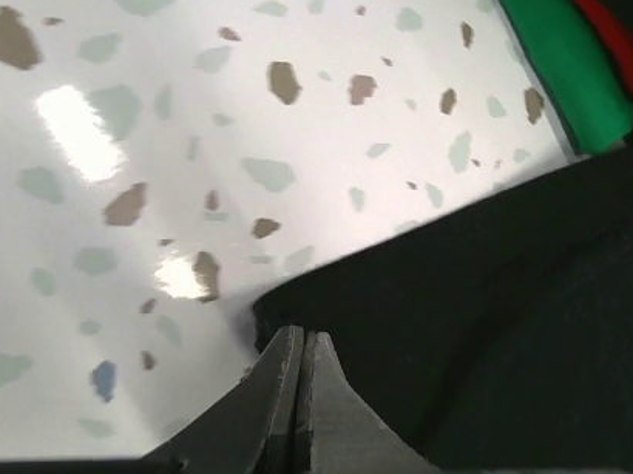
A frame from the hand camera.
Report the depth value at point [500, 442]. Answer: 295 mm
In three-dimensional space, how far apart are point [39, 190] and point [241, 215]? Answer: 78 mm
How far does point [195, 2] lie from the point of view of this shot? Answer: 251 mm
